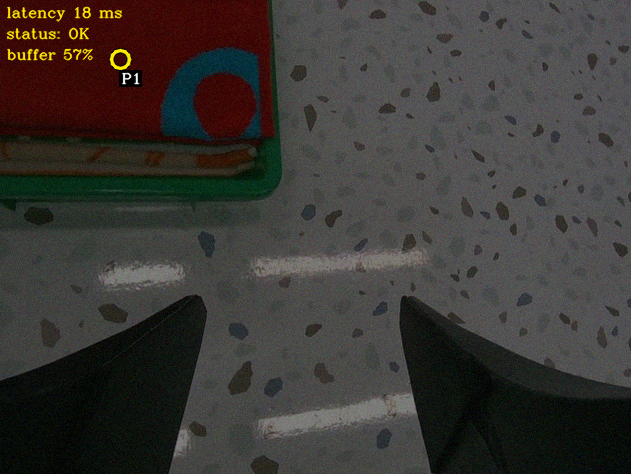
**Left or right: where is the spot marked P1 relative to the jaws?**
Left

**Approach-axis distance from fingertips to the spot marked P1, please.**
16.7 centimetres

